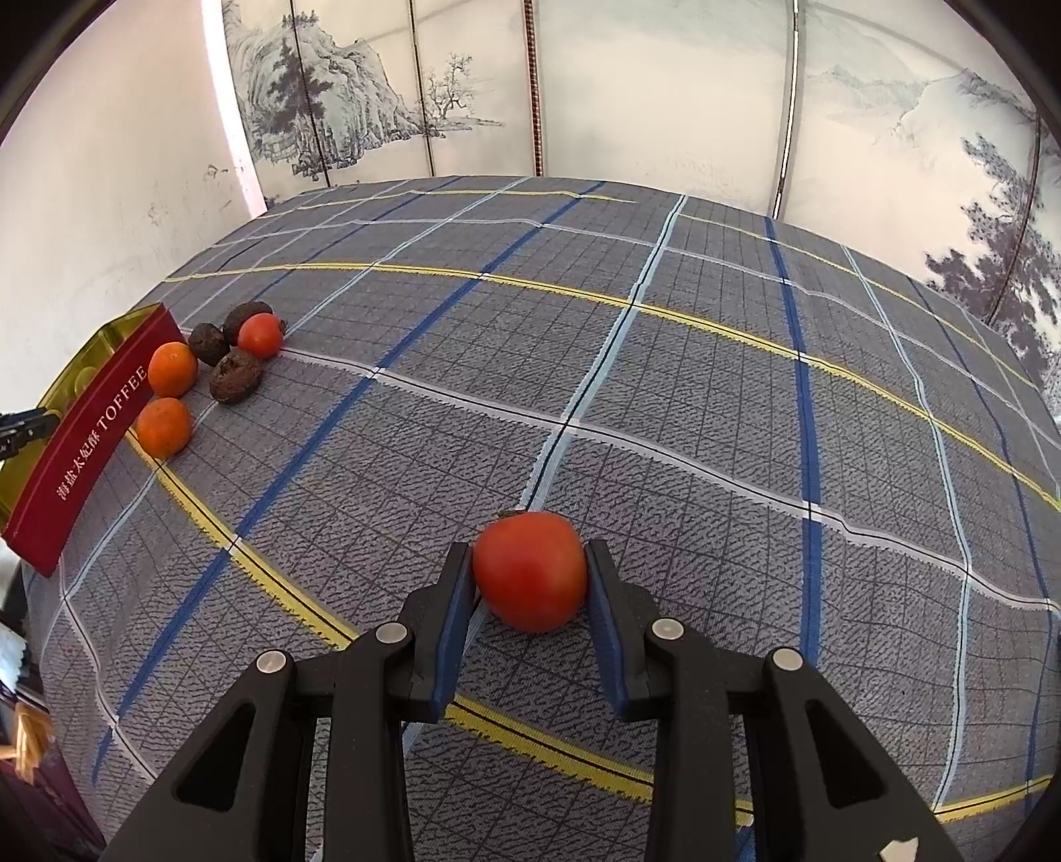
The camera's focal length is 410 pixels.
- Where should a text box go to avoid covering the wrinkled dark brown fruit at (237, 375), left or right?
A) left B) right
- B
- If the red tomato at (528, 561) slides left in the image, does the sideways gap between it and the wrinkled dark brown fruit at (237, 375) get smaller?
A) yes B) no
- A
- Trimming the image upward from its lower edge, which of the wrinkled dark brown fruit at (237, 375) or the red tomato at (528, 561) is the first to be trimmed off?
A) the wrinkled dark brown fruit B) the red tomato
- B
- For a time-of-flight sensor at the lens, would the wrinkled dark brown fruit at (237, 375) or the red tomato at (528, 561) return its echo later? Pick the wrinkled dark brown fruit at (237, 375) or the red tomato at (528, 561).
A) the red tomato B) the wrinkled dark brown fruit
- B
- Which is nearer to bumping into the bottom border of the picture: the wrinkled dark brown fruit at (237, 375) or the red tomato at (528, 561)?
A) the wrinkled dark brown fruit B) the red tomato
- B
